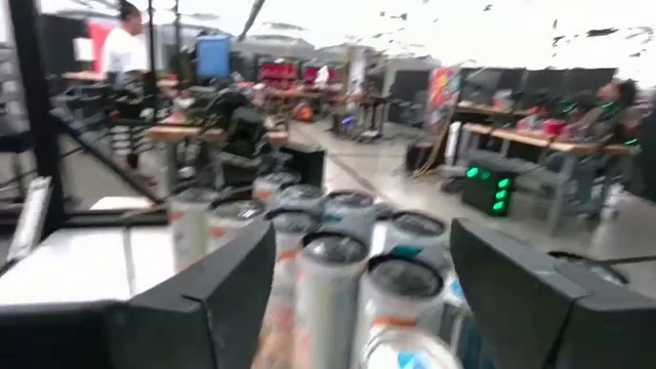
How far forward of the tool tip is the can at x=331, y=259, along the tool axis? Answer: The can at x=331, y=259: 10.2 centimeters.
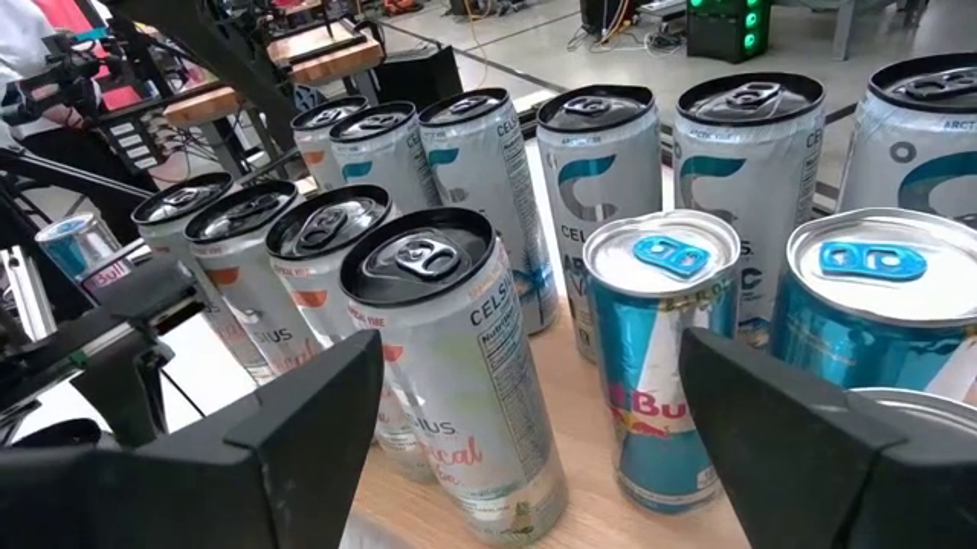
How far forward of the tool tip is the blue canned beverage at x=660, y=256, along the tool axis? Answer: The blue canned beverage at x=660, y=256: 6.1 centimeters.
